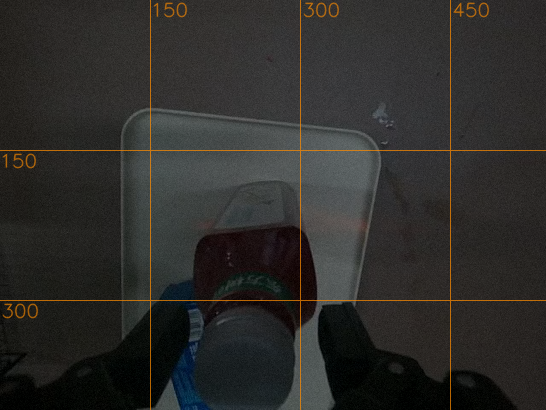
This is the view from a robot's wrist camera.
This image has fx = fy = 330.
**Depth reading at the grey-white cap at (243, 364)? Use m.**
0.119

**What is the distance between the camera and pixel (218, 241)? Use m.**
0.185

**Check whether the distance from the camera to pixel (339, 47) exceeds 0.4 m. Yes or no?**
no

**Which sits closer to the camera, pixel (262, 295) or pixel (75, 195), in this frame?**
pixel (262, 295)

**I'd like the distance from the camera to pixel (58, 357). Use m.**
0.405

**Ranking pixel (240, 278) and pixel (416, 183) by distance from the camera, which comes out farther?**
pixel (416, 183)

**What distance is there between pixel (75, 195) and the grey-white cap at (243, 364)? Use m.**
0.322

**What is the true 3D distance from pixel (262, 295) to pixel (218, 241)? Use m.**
0.054

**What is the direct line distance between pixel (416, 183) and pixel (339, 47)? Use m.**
0.161

